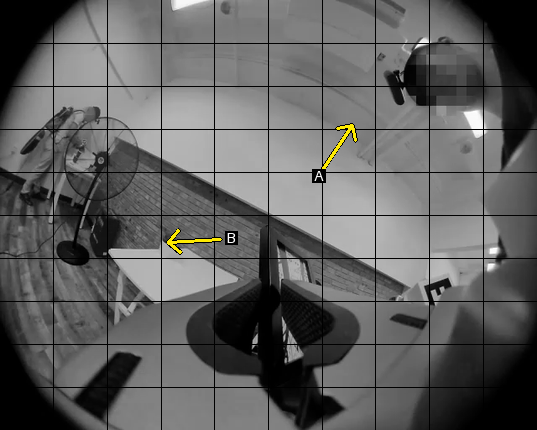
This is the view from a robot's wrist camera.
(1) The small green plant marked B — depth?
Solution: 69 cm.
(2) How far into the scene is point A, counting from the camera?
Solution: 134 cm.
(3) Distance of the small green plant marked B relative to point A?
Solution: 237 cm.
